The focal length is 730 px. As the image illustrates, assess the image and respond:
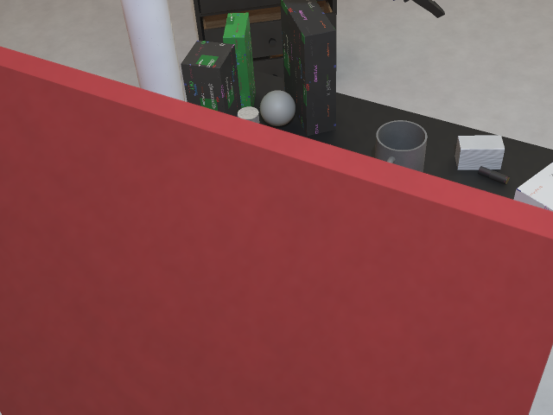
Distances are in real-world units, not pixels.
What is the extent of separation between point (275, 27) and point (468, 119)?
79.8 cm

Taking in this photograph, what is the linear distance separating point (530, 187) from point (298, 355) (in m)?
0.67

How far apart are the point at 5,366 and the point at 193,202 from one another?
60.8 cm

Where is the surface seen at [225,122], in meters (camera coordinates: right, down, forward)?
(-0.032, -0.054, 0.462)

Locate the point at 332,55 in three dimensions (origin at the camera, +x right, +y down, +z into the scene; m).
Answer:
(0.095, -0.260, 1.254)

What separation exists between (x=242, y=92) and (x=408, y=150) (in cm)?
36.1

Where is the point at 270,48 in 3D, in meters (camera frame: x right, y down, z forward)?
(-0.025, -0.604, 2.782)

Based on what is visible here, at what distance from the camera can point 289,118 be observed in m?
1.35

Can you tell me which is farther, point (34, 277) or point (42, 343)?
point (42, 343)

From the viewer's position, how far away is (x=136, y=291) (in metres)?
0.65

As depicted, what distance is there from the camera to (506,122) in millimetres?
2715

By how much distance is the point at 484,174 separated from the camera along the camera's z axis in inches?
48.96

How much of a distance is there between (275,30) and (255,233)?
2332 millimetres

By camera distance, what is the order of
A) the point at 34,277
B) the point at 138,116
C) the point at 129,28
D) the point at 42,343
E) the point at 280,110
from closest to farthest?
1. the point at 138,116
2. the point at 34,277
3. the point at 42,343
4. the point at 129,28
5. the point at 280,110

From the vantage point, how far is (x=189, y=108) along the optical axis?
1.560ft

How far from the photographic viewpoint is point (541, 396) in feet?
6.21

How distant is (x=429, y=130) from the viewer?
135.1cm

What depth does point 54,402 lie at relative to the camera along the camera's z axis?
0.98 metres

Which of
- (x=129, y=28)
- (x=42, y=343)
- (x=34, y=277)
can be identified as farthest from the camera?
(x=129, y=28)

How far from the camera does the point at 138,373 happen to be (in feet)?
2.51

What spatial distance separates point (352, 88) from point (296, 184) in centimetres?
253.8

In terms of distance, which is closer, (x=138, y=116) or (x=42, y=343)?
(x=138, y=116)
